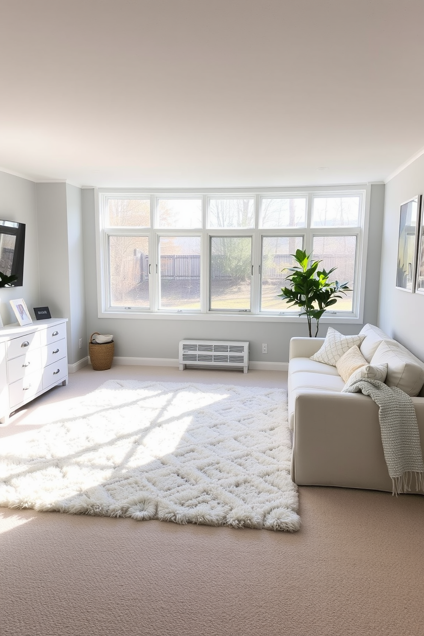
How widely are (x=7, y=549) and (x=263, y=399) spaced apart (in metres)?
2.84

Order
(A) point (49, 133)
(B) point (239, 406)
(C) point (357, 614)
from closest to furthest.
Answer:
(C) point (357, 614) → (A) point (49, 133) → (B) point (239, 406)

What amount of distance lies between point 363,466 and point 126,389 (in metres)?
2.89

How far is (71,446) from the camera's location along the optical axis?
132 inches

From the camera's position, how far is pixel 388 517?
2.53 m

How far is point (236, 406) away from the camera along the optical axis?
4328 millimetres

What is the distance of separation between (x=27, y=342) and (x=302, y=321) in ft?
11.1

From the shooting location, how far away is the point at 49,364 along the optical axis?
184 inches

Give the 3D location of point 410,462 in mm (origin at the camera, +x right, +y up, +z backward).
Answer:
(1226, -895, -2633)

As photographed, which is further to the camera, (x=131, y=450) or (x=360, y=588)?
(x=131, y=450)

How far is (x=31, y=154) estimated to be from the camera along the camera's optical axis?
3992 mm

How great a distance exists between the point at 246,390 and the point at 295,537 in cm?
257

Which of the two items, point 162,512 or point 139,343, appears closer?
point 162,512

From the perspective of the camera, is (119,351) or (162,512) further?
(119,351)

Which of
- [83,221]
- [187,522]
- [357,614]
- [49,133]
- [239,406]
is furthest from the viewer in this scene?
[83,221]

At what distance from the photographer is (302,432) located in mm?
2840

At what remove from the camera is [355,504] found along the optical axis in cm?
266

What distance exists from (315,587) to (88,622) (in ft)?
3.31

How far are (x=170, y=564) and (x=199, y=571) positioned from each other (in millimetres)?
152

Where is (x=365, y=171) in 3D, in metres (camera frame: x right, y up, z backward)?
(1.67, 1.60, -4.63)

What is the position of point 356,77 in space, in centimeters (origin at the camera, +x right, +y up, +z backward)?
(76, 127, -225)

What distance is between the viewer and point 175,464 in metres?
3.09

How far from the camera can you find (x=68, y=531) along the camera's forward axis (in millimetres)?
2365
